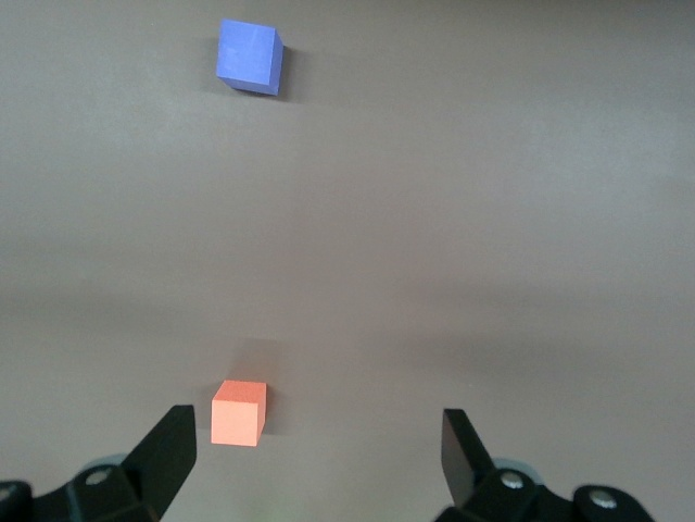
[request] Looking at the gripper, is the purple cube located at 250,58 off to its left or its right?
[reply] It's left for the purple cube located at 250,58.
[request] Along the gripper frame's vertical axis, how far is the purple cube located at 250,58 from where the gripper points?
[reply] Move 24.9 cm up.
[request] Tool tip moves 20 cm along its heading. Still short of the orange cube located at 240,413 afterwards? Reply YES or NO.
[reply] YES
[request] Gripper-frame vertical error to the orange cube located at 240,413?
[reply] Move the gripper 18.1 cm down.
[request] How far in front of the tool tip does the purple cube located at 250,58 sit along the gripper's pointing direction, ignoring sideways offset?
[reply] Roughly 32.9 cm ahead of the tips.
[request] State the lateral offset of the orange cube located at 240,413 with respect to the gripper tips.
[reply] Probably 12.9 cm to the left.
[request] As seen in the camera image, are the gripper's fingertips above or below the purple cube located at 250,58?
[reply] In the camera image, the gripper's fingertips are below the purple cube located at 250,58.
